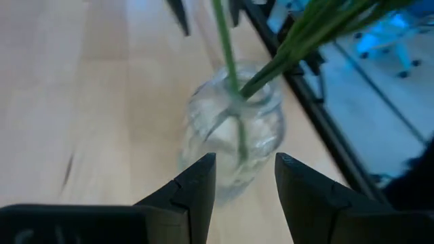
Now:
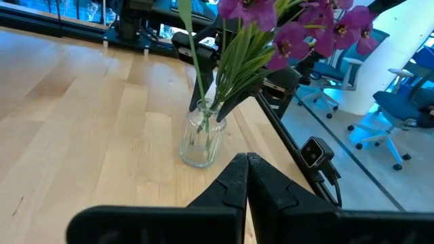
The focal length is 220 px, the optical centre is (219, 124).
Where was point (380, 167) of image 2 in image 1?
[384, 76]
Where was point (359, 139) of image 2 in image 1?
[366, 48]
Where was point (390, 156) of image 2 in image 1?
[398, 63]
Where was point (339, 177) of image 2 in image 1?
[325, 63]
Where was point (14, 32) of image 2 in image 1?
out of view
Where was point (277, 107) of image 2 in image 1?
[264, 1]
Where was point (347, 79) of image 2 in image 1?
out of view
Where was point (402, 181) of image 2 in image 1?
[407, 89]
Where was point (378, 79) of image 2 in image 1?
out of view
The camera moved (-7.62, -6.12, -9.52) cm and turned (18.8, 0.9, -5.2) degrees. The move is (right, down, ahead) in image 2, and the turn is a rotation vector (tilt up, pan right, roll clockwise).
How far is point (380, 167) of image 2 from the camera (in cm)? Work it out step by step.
In image 1: (384, 76)
Lens distortion: small
Without the rotation = (384, 76) rotated by (-18.8, -0.9, 5.2) degrees = (378, 164)
Disparity in y = 164 - 167 = -3 px, too small to triangulate
Depth: about 214.7 cm
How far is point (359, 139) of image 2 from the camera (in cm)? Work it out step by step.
In image 1: (366, 48)
Lens distortion: small
Without the rotation = (366, 48) rotated by (-18.8, -0.9, 5.2) degrees = (357, 136)
Disparity in y = 136 - 139 = -3 px, too small to triangulate
Depth: about 245.6 cm
